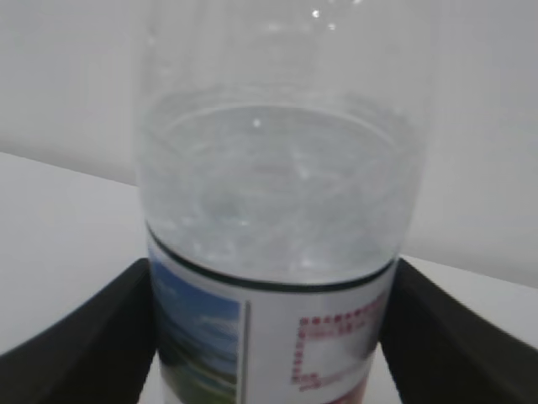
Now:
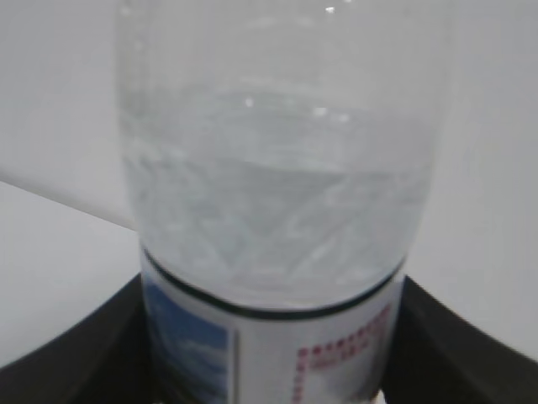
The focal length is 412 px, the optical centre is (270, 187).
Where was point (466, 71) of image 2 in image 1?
out of view
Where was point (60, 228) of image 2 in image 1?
out of view
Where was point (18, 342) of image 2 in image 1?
out of view
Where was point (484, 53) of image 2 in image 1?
out of view
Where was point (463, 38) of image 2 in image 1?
out of view
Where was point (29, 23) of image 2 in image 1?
out of view
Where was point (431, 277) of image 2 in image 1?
[462, 161]
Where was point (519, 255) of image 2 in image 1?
out of view
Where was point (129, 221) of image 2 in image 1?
[2, 134]
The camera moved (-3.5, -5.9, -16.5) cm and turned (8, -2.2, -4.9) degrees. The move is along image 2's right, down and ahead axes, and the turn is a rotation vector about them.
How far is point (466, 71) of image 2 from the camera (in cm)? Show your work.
Match in image 1: out of view, so can't triangulate
Estimated depth ≈ 33.6 cm
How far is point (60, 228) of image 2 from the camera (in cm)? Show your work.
Match in image 1: out of view, so can't triangulate
Estimated depth ≈ 53.6 cm
